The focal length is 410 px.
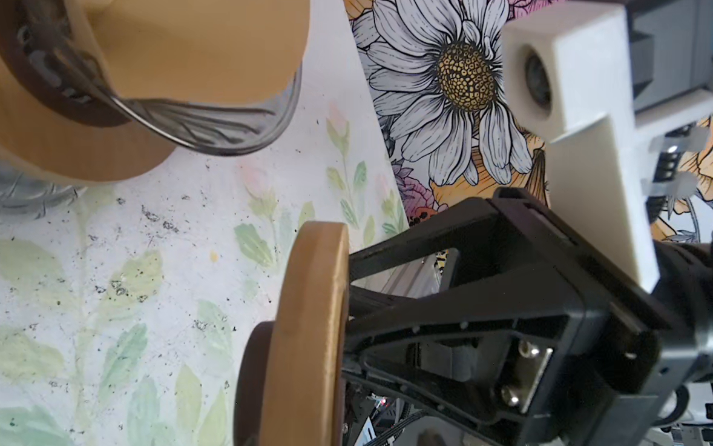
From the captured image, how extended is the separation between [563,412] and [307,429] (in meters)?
0.111

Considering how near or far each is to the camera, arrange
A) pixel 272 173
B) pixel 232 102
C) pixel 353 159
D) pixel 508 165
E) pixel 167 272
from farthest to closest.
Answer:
pixel 508 165 → pixel 353 159 → pixel 272 173 → pixel 167 272 → pixel 232 102

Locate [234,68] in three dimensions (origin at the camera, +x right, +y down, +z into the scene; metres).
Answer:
(-0.042, -0.049, 0.137)

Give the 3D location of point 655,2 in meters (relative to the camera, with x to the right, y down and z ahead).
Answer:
(0.077, -0.053, 0.108)

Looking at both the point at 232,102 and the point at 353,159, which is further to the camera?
the point at 353,159

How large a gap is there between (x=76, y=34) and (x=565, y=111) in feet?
0.402

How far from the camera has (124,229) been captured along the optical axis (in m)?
0.272

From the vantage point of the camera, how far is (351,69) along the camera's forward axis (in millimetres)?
587

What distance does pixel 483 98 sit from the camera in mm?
639

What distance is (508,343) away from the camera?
0.455 ft

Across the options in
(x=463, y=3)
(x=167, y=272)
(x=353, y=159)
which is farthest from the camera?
(x=463, y=3)

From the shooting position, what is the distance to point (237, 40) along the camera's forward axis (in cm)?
14.7

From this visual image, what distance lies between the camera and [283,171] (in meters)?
0.424

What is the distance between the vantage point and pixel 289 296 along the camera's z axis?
0.086 metres

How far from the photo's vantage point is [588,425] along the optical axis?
134mm

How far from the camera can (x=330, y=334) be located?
0.081 m

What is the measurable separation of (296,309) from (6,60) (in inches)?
5.37

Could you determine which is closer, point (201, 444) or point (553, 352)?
point (553, 352)

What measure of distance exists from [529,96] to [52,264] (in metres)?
0.259

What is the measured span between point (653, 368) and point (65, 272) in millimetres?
283

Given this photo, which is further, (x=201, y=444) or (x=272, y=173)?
(x=272, y=173)

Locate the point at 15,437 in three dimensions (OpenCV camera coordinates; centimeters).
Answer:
(-17.7, 10.4, 20.7)
